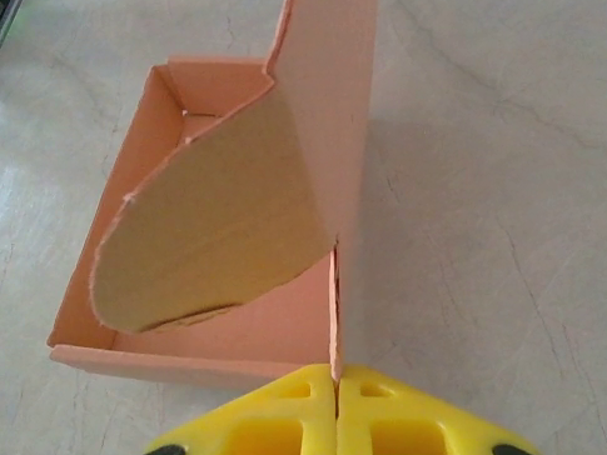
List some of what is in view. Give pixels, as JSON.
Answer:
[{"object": "card", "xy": [336, 159]}]

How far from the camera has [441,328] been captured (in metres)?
0.20

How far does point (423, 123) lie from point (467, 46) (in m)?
0.06

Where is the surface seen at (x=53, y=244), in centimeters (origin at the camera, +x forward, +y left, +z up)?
(30.6, 15.1, -1.0)

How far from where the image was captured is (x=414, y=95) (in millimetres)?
267

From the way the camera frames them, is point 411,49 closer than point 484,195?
No

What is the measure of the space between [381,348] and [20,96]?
35.5cm

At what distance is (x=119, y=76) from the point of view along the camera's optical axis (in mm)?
366

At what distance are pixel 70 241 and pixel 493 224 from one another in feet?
0.79

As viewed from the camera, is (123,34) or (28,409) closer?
(28,409)

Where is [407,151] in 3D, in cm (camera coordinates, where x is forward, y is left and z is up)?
(25.1, -5.4, 3.9)

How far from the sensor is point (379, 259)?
0.750 ft

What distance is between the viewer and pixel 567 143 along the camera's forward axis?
22.4 centimetres

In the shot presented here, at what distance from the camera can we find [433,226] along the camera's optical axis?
0.23 meters

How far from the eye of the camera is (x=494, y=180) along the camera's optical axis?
0.746 feet

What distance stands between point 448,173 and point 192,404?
16.2 centimetres

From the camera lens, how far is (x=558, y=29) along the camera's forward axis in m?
0.26

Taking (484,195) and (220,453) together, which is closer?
(220,453)
